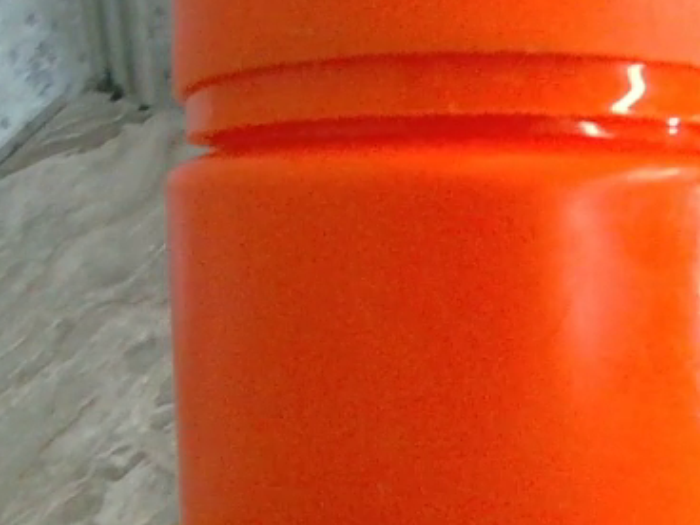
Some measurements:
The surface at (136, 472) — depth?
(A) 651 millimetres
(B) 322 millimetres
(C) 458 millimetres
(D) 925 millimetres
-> C
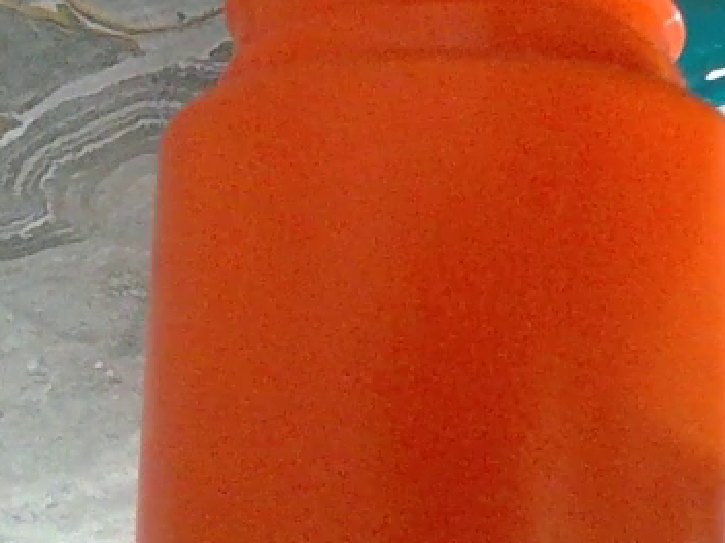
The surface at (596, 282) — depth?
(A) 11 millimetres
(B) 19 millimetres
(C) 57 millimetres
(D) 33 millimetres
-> C
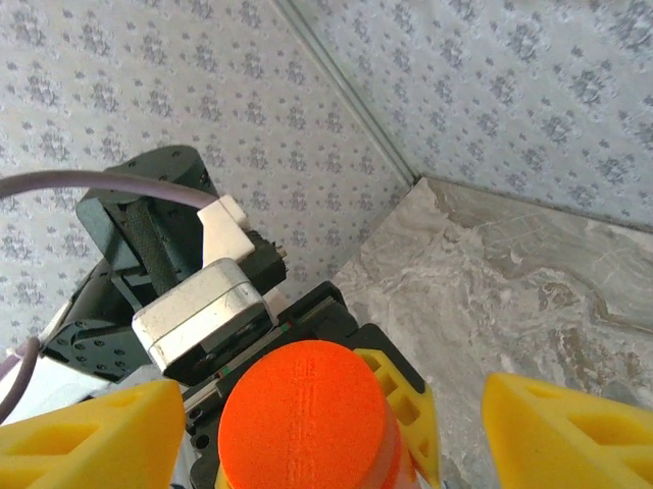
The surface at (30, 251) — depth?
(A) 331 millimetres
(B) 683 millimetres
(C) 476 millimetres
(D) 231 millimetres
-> B
